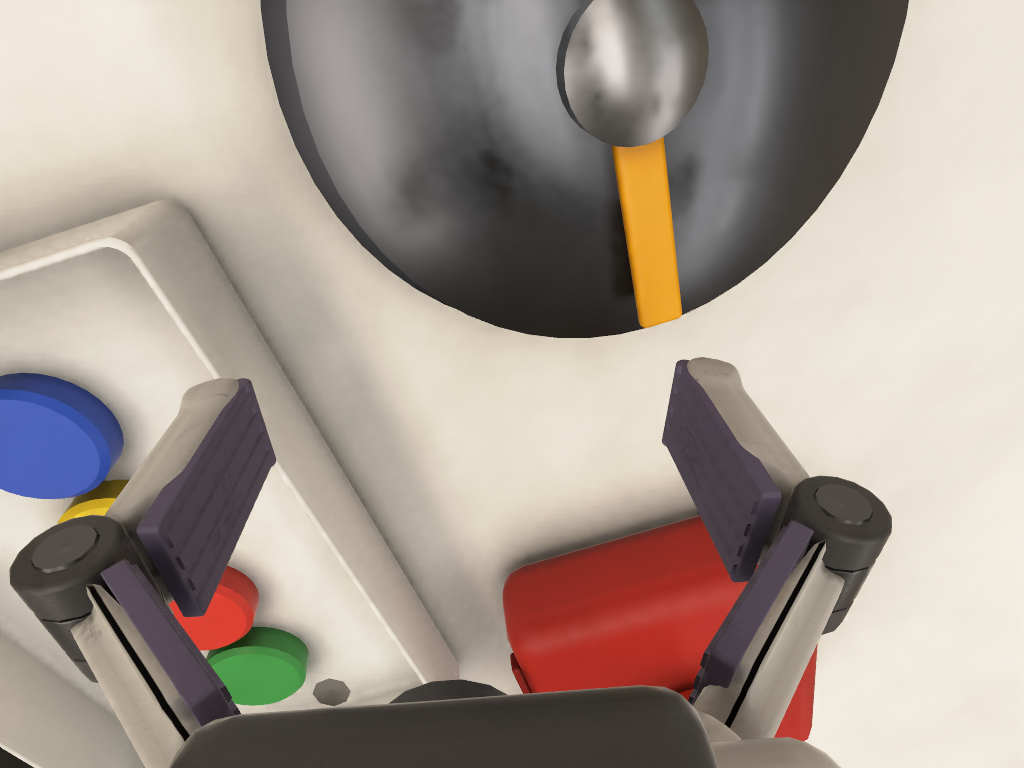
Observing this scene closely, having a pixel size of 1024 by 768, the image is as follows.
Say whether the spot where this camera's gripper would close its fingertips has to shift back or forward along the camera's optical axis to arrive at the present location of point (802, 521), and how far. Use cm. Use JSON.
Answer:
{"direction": "back", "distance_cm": 4.5}

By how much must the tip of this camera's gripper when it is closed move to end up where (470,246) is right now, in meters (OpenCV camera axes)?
(-0.002, -0.047, 0.034)

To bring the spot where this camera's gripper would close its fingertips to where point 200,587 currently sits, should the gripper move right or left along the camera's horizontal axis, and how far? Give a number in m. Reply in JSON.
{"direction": "left", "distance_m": 0.046}

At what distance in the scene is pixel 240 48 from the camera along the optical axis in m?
0.193

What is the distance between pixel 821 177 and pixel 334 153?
0.485 feet

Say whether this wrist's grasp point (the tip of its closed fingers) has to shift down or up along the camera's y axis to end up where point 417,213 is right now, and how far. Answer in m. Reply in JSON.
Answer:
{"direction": "up", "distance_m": 0.055}

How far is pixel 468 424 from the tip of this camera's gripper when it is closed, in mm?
155

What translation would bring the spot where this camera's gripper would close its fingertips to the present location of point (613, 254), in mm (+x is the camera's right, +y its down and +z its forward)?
(42, -46, 40)

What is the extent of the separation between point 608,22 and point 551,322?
0.292 feet

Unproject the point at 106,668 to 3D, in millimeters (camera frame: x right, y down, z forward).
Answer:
(-56, 39, 78)

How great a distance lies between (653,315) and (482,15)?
9.6 centimetres

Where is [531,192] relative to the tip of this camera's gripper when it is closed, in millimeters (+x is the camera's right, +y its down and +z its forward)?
(16, -60, 25)

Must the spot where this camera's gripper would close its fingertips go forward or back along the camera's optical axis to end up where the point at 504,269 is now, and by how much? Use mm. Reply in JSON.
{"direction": "forward", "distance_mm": 39}

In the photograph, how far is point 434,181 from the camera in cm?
15.8

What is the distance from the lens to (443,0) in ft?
0.444

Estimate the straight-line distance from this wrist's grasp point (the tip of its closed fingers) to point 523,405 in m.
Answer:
0.153

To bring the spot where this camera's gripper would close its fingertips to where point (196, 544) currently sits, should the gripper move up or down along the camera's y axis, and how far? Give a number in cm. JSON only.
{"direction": "down", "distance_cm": 2.2}

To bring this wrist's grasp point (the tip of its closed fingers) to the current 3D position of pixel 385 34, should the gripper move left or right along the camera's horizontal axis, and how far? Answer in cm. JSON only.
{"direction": "left", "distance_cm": 2.1}

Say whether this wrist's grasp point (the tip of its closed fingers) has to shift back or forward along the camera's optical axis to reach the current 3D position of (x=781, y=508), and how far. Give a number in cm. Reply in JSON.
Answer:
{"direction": "back", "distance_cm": 3.3}

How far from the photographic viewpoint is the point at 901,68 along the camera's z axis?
22.5 centimetres
